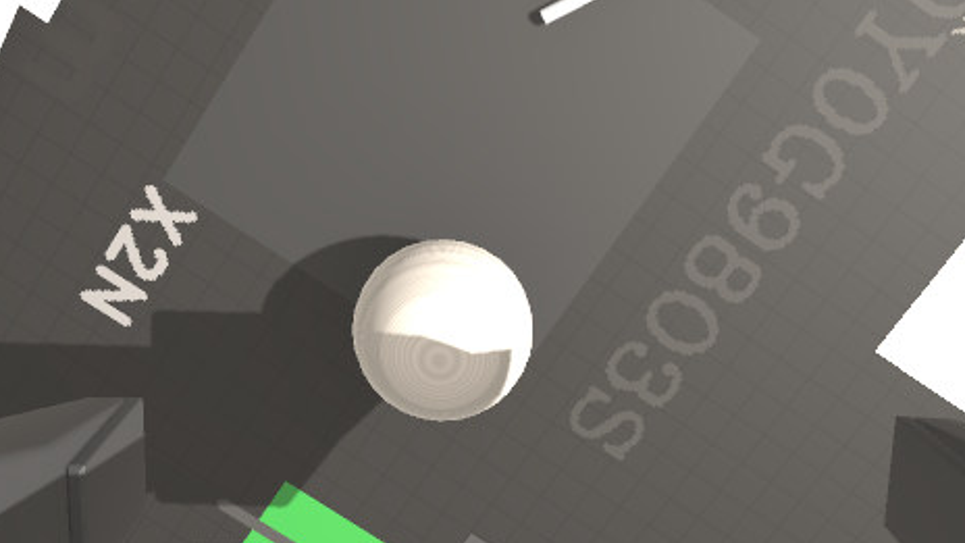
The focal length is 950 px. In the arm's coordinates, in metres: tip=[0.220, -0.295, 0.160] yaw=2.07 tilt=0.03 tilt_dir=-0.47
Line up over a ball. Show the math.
Ball: at (441, 329)
Where the gripper would land: (502, 318)
Gap right in the picture: about -0.012 m
Gap up in the picture: about -0.001 m
Picture right, in the arm's axes = (cos(yaw), sin(yaw)) = (cos(2.07), sin(2.07)) = (-0.479, 0.878)
Picture up, in the arm's axes = (-sin(yaw), cos(yaw)) = (-0.878, -0.479)
Move = gap right * picture right + gap up * picture up = -0.012 * (-0.479, 0.878) + (-0.001) * (-0.878, -0.479) = (0.007, -0.010) m
Target = tip + move = (0.220, -0.295) + (0.007, -0.010) = (0.227, -0.305) m
Distance to move = sqrt(0.007^2 + (-0.010)^2) = 0.012 m
Lined up before the move (within 0.02 m)? 0.012 < 0.02, so yes
